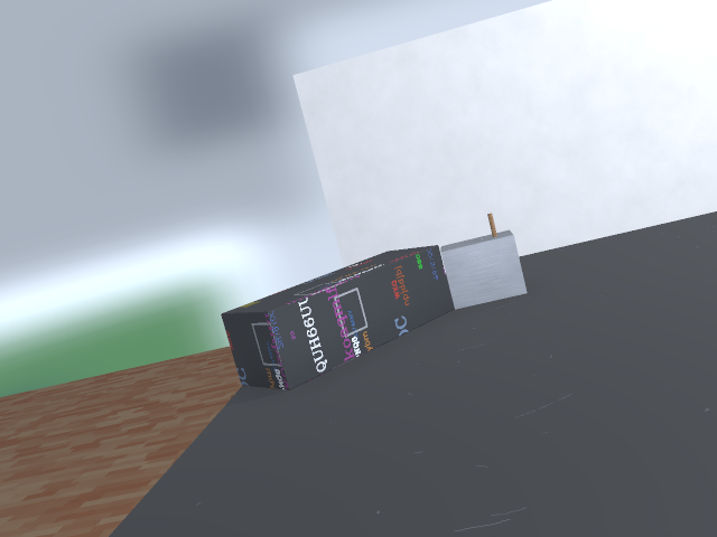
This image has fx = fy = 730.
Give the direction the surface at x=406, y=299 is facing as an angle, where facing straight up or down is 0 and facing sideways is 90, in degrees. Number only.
90
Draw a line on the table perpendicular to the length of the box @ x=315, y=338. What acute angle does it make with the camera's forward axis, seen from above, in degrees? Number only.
42
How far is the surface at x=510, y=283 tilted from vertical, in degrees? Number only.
0
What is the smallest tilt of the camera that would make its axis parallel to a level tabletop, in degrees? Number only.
8
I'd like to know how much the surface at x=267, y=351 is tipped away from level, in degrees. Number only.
90
